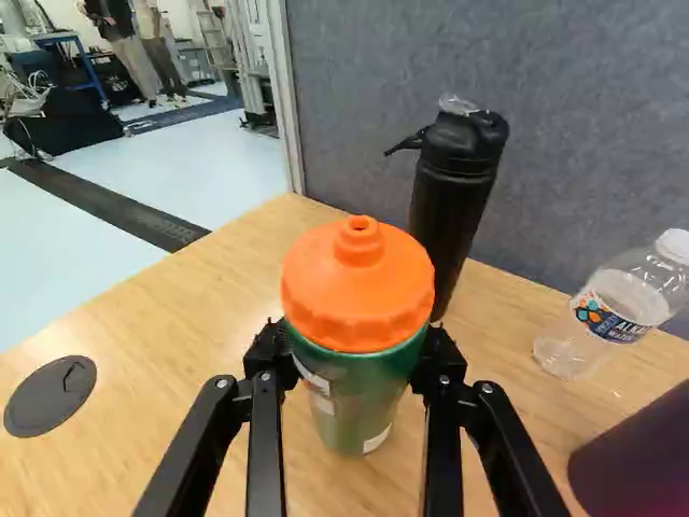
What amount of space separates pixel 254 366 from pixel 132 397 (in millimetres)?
258

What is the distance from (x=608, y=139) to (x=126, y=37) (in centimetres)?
531.5

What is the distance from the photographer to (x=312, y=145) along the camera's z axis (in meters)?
0.530

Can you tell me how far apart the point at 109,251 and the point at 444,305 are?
6.554ft

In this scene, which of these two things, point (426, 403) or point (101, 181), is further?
point (101, 181)

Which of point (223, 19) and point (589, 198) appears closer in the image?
point (589, 198)

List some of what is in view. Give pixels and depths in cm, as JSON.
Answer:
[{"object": "tall black bottle", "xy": [454, 190], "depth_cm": 22.1}, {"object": "green bottle", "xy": [362, 393], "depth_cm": 11.9}]

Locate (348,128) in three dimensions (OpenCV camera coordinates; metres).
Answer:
(-0.011, -0.255, 0.466)

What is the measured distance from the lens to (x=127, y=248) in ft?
5.092

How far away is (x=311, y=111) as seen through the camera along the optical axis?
0.486 m

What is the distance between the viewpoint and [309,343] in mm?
99

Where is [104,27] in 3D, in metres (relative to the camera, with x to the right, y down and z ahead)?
(-3.127, -3.034, 3.035)

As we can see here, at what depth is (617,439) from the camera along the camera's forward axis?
18.8 cm

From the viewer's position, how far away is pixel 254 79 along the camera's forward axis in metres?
2.539

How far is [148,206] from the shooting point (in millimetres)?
1909

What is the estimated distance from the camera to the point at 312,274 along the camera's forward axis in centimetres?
10.0

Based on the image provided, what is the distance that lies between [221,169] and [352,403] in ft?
9.005

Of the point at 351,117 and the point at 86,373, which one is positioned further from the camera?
the point at 351,117
